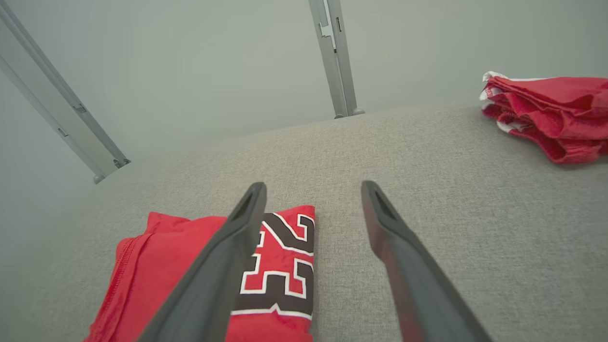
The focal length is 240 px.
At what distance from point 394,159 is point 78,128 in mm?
1138

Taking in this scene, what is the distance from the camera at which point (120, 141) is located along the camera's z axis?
940 millimetres

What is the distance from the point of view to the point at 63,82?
0.798 meters

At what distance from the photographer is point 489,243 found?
18.5cm

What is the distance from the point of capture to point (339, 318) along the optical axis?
6.79 inches

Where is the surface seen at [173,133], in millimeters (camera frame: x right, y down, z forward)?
(-478, -138, 862)

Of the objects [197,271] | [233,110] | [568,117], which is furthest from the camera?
[233,110]

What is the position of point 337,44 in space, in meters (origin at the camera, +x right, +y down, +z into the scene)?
(0.084, -0.316, 0.588)

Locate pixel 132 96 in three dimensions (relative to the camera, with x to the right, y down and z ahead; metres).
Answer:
(-0.581, -0.254, 0.787)

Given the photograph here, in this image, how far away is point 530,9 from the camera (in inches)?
17.53

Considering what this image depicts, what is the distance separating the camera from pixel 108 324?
19.3cm

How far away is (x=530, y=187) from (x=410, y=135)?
0.144 meters

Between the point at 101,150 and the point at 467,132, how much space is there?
3.999 ft

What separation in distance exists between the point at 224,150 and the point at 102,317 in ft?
1.002

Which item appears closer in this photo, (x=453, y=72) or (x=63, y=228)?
(x=63, y=228)

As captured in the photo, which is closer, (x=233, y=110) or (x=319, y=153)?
(x=319, y=153)

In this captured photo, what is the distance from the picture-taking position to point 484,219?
7.88 inches

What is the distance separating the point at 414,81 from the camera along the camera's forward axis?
1.965 feet

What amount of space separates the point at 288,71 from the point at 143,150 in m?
0.706

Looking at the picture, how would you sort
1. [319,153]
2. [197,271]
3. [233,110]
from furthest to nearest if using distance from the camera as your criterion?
[233,110], [319,153], [197,271]

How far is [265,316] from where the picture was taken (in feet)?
0.515

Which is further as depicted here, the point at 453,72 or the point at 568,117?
the point at 453,72

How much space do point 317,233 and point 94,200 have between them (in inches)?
19.30
